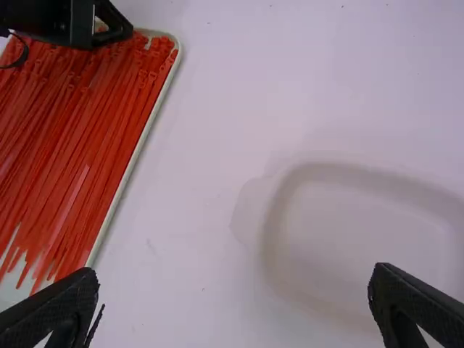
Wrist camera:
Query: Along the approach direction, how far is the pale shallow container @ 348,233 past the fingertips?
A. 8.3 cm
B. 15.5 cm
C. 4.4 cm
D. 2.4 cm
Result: B
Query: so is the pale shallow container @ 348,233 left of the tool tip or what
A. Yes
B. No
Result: B
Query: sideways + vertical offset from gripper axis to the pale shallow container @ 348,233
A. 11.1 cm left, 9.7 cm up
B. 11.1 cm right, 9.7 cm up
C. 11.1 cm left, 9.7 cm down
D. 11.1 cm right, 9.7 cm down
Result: D
